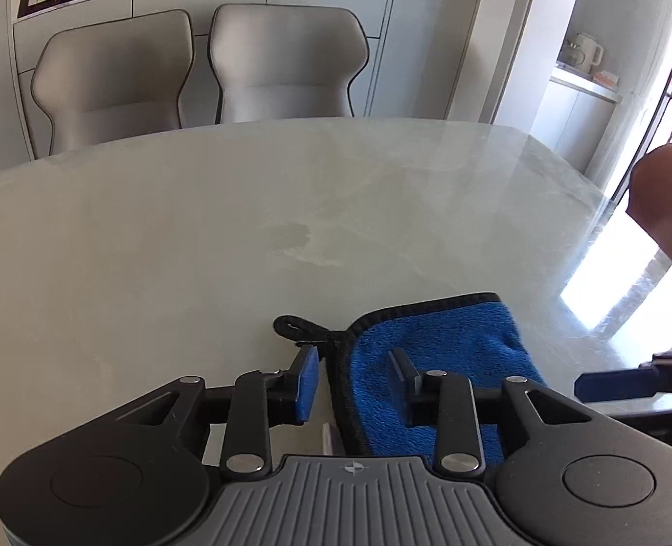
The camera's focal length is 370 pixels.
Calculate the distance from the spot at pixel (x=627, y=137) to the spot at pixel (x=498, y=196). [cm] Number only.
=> 202.5
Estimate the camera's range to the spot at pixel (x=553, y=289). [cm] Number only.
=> 30.7
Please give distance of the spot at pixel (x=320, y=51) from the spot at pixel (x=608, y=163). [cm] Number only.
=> 191.1
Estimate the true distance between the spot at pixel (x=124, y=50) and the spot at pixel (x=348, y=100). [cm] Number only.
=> 66.3
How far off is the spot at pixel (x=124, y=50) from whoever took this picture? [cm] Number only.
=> 67.9
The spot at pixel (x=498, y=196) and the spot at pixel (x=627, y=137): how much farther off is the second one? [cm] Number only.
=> 112.8
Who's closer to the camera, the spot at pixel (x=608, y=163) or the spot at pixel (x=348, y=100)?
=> spot at pixel (x=348, y=100)
